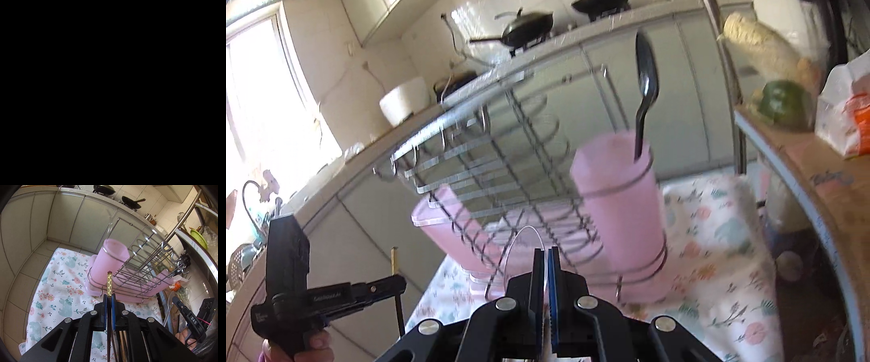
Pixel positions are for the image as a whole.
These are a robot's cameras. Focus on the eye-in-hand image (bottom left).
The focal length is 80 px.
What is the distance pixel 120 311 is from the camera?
8.6cm

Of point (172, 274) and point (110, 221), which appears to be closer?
point (172, 274)

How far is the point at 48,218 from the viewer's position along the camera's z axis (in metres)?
0.633

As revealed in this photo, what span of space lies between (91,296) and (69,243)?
103.4 centimetres

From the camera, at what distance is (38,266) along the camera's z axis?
2.112 feet

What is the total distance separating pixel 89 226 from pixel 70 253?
2.397ft

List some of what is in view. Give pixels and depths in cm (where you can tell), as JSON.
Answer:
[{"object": "pink utensil cup", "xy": [111, 258], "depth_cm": 15.6}, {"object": "green basket", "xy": [199, 239]}, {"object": "floral cloth", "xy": [58, 294], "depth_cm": 20.5}, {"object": "metal dish rack", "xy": [147, 261]}]

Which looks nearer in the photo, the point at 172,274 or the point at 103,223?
the point at 172,274

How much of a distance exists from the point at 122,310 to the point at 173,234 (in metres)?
0.733

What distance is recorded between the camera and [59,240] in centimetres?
94.4

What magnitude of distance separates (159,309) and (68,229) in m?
1.178

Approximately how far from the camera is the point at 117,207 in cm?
69.1

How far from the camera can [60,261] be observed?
0.263 meters

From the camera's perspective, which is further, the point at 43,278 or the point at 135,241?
the point at 135,241

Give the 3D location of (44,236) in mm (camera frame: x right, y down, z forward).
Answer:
(-868, -519, 788)

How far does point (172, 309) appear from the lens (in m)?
0.375

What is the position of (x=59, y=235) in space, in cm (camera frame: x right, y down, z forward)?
(-65.7, -52.0, 89.1)

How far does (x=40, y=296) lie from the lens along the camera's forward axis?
0.543 ft
